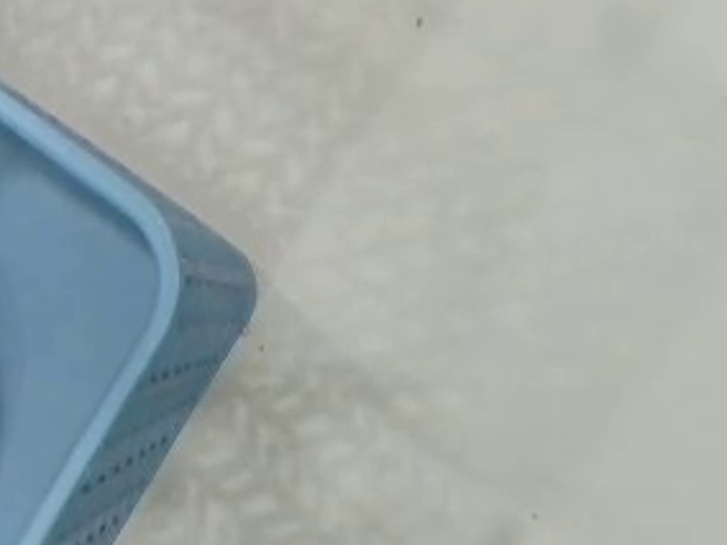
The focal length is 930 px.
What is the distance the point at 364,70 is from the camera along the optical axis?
0.323m

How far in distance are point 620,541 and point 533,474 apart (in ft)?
0.133

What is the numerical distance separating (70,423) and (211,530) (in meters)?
0.066

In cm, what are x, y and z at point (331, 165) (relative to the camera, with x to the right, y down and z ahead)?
(-1.2, -3.8, 32.4)

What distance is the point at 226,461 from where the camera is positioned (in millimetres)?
326

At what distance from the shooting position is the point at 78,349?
329mm

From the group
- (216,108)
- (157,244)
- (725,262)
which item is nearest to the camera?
(157,244)

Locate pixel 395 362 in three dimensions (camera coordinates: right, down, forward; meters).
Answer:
(0.011, 0.031, 0.320)

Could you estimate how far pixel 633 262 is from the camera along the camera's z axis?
1.024ft

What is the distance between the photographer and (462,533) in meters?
0.317

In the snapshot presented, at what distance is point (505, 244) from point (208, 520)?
146mm

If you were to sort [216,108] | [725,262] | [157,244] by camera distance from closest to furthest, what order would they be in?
[157,244], [725,262], [216,108]

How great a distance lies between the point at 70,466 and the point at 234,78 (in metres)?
0.171

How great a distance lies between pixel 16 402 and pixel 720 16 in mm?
294

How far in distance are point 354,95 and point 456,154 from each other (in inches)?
1.64

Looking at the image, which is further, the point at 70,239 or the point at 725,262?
the point at 70,239

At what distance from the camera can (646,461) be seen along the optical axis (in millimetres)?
310

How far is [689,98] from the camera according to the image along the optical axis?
0.311m

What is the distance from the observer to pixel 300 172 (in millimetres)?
325

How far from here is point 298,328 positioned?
0.324 meters

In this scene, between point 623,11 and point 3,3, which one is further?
point 3,3

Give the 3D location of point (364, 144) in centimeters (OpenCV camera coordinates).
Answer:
(0.0, -4.5, 32.3)
